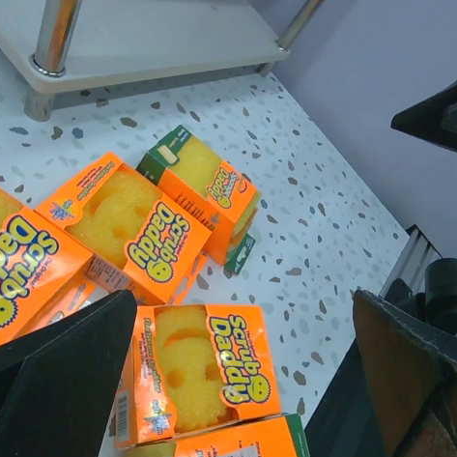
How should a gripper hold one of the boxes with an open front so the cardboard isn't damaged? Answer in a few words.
Gently, by its sides, without crushing it.
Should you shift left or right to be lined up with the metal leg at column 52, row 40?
Looks like left.
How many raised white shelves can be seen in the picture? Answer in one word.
One
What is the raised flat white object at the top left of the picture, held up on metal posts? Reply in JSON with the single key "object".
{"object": "shelf"}
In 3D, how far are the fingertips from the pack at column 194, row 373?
Distance is 19.6 centimetres.
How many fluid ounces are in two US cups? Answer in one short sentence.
Two US cups hold 16 US fluid ounces.
